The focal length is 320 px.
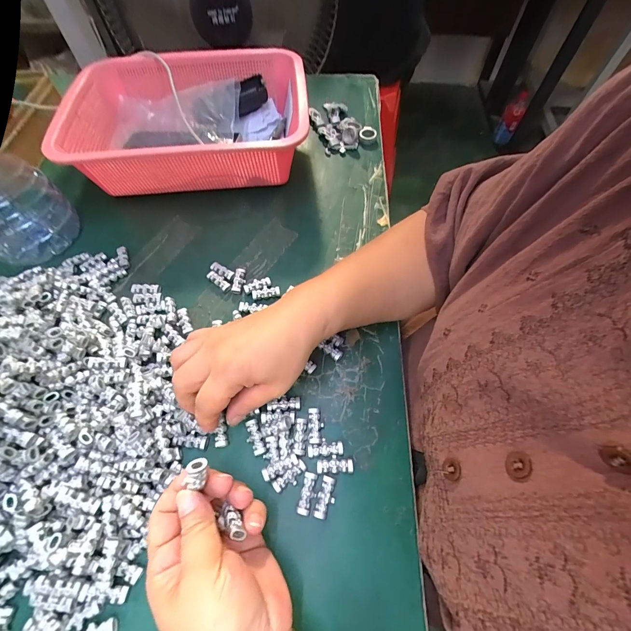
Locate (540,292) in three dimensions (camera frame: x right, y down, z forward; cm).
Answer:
(12.5, -1.3, 17.9)

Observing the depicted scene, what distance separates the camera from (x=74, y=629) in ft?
0.722

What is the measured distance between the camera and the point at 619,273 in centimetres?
15.3

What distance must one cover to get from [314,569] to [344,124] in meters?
0.529

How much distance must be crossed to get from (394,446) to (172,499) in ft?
0.576

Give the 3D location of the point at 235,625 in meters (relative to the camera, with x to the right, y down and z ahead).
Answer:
(-0.042, 0.162, 0.168)

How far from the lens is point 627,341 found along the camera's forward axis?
144 millimetres

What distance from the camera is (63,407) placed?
0.897 feet

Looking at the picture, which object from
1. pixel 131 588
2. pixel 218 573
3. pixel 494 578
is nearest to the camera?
pixel 494 578

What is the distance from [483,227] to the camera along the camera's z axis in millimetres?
229

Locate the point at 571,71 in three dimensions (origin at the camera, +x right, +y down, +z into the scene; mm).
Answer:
(1198, -1141, 1502)

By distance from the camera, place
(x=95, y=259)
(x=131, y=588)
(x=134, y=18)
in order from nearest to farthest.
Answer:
(x=131, y=588), (x=95, y=259), (x=134, y=18)

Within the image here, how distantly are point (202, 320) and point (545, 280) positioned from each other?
298mm

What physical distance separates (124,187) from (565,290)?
0.464m

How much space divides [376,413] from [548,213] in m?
0.198

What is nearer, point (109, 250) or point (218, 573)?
point (218, 573)

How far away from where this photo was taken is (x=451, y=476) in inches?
7.43

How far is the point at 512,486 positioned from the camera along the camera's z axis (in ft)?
0.536

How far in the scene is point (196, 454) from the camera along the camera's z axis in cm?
27.6

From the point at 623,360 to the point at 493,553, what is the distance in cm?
11.1

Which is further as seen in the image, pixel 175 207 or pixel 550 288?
pixel 175 207

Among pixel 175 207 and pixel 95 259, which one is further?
pixel 175 207

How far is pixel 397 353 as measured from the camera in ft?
1.045
